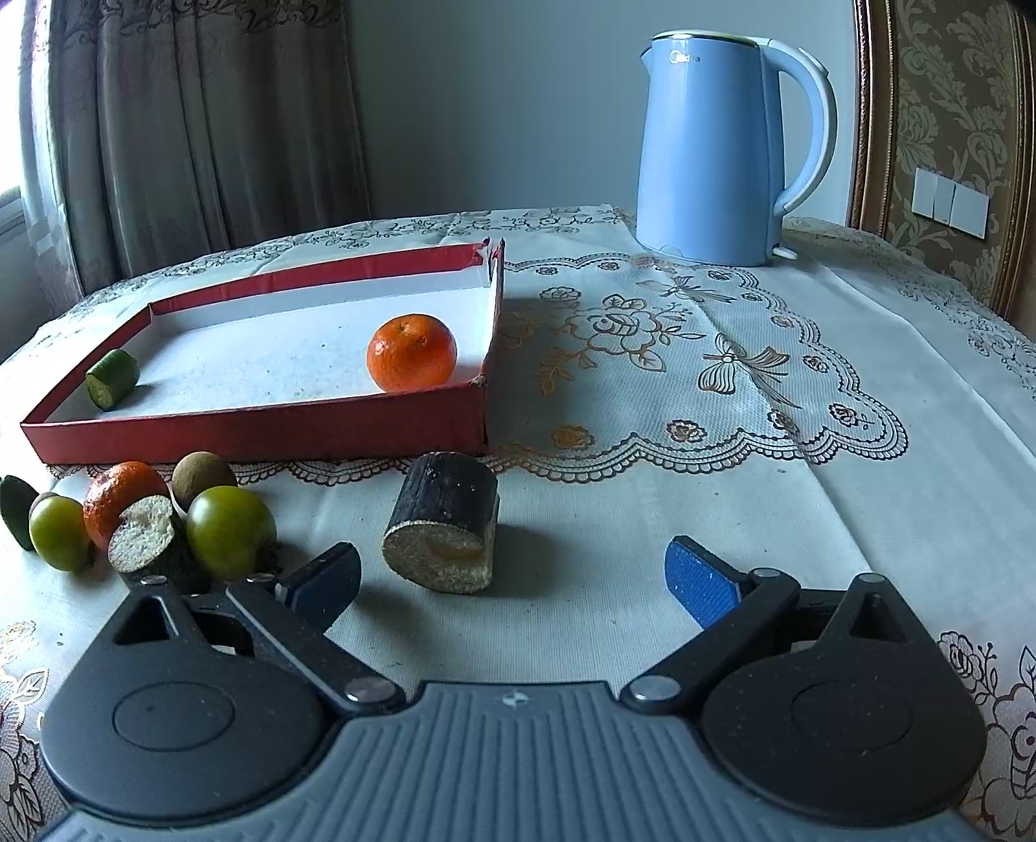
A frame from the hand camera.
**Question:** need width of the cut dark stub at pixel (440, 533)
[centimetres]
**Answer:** 3

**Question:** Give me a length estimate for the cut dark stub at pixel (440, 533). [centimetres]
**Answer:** 4

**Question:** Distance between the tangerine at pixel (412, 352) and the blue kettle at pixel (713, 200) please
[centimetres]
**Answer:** 32

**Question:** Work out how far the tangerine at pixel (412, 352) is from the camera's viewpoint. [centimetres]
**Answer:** 22

